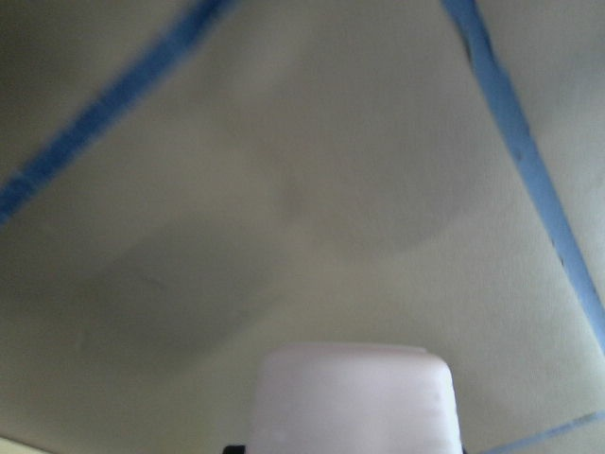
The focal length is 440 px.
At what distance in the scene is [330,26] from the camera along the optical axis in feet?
0.459

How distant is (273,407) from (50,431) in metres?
0.265

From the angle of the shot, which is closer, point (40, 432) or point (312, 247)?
point (312, 247)

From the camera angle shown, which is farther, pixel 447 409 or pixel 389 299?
pixel 389 299

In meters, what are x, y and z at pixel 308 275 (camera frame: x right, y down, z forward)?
(0.002, 0.025, 0.218)

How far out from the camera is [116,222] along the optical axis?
18.6 centimetres

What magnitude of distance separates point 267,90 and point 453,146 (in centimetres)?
7.7

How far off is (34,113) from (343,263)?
141mm

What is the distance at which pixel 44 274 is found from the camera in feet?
0.666

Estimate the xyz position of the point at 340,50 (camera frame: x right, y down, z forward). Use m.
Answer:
(0.012, -0.058, 0.145)

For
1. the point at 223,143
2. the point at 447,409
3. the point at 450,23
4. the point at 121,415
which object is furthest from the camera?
the point at 121,415

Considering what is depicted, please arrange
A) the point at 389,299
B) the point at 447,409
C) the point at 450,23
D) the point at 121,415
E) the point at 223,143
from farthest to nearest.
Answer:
1. the point at 121,415
2. the point at 389,299
3. the point at 223,143
4. the point at 450,23
5. the point at 447,409

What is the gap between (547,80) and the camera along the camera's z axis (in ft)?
0.518

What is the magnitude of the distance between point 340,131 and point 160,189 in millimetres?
76

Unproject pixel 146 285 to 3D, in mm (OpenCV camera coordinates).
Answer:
(-76, 29, 213)

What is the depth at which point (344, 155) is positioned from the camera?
0.566ft

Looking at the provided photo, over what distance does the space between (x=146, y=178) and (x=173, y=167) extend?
12 millimetres

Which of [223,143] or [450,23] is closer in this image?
[450,23]

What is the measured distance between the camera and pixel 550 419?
352 mm

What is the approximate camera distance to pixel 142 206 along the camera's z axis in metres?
0.182

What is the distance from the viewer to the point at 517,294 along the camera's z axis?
240mm

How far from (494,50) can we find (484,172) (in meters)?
0.052

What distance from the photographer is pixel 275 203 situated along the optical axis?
0.610 ft
